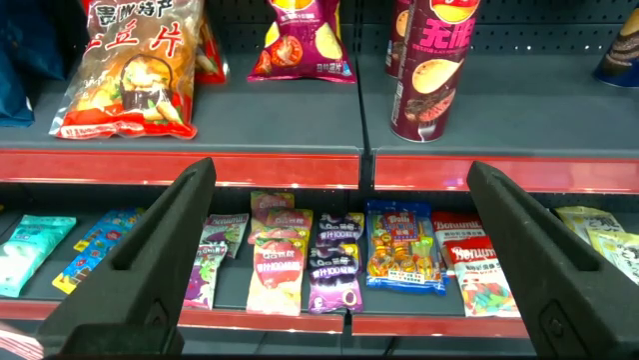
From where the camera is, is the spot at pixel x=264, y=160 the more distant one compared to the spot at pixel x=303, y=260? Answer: No.
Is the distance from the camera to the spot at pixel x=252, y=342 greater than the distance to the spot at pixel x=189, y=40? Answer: Yes.
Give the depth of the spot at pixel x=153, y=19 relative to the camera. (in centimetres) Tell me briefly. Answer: Close to 42.4 centimeters.
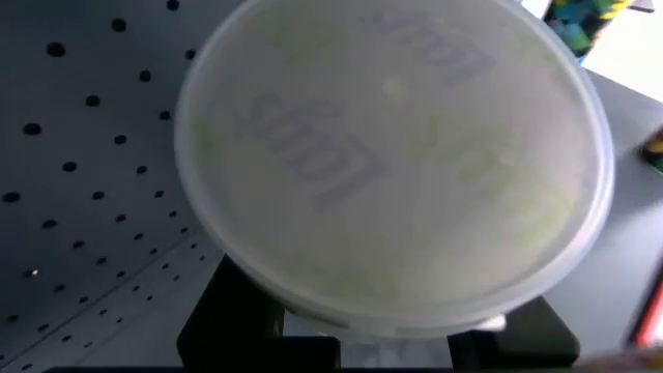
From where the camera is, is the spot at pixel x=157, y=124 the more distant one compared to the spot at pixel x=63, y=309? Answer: No.
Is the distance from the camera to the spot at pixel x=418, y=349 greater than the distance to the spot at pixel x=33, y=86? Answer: Yes.
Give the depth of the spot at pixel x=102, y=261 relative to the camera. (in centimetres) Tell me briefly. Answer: Close to 21.6 centimeters.
